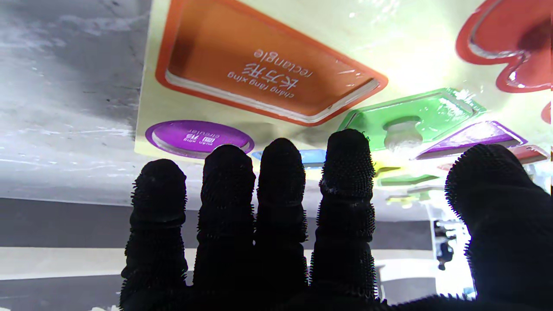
1. Who's farther from the camera here, the purple triangle at (471, 135) or the orange rectangle at (268, 73)?
purple triangle
2. how far away is the surface at (405, 99) from the orange rectangle at (268, 73)
[inches] Just the number.
1.9
3. Let me know the depth of the surface at (522, 54). [inches] Just the number.
2.4
4. Please tell me the depth of the surface at (121, 24) as seen from the camera. [inches] Just the number.
2.2
